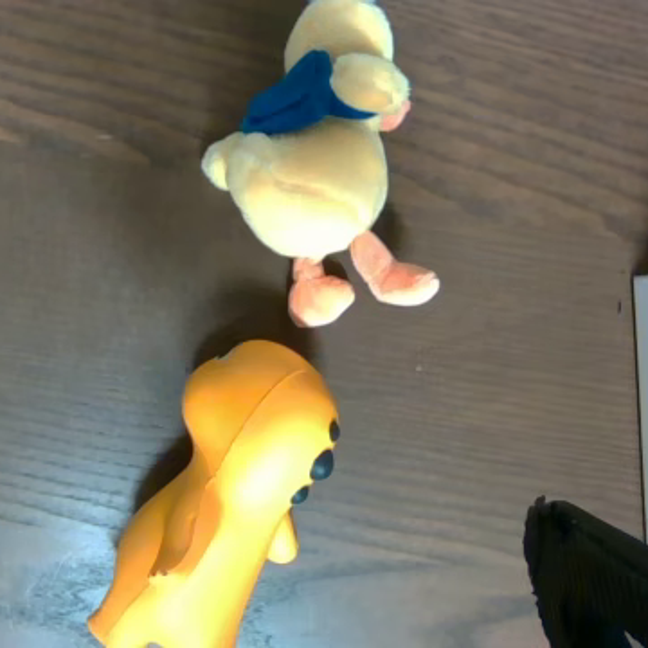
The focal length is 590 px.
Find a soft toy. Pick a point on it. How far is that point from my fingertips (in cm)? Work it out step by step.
Where the fingertips would meet: at (241, 532), depth ≈ 9.5 cm
Soft toy: at (301, 162), depth ≈ 23.1 cm
Forward = object depth − fingertip depth = 23.1 − 9.5 = 13.6 cm
Right of the fingertips ≈ 2.2 cm
Down from the fingertips ≈ -9.8 cm
Straight-line distance = √(forward² + right² + down²) = √(13.6² + 2.2² + (-9.8)²) = 16.9 cm
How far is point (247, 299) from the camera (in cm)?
29.0
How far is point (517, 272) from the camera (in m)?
0.307
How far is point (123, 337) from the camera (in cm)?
28.3
